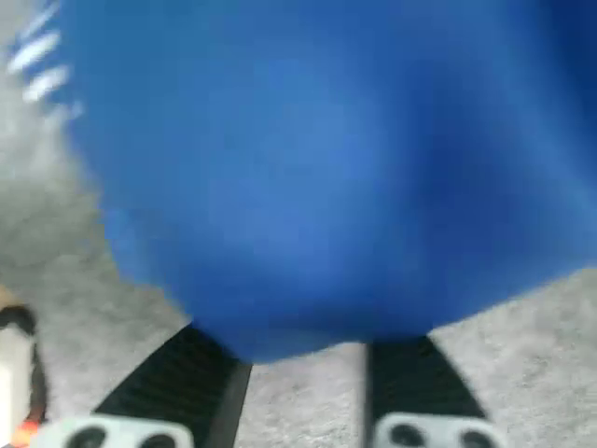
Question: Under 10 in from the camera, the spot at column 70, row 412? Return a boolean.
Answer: true

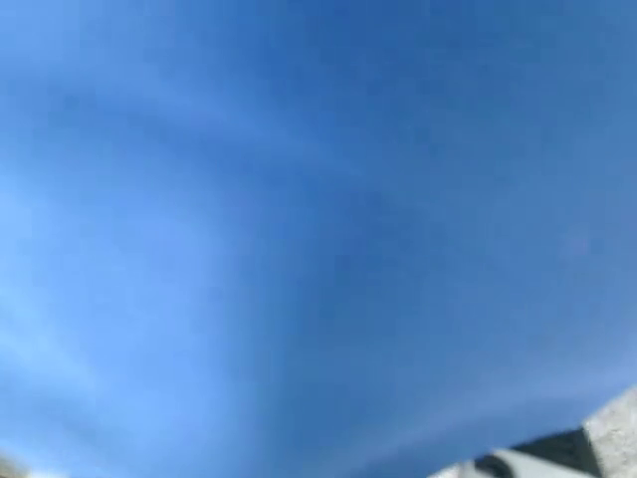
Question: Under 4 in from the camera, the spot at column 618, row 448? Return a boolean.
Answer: false

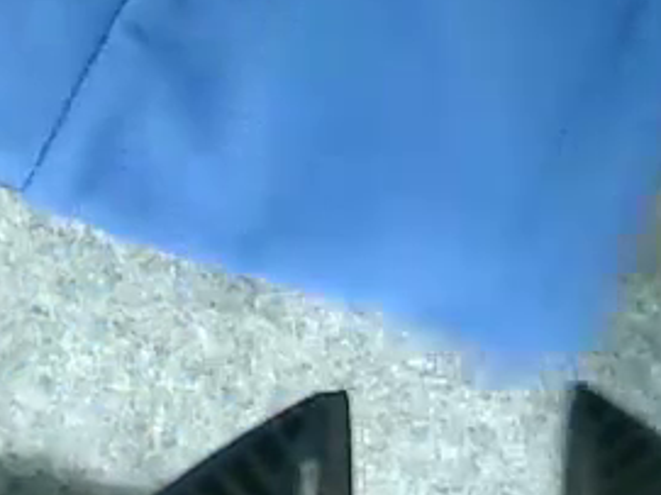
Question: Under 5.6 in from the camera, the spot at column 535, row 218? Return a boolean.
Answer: false

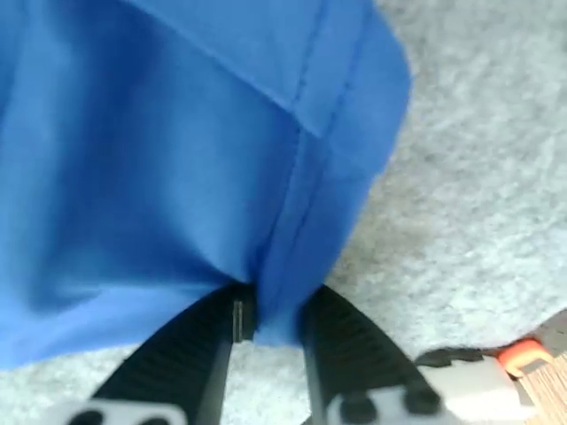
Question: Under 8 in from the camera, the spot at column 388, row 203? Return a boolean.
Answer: true

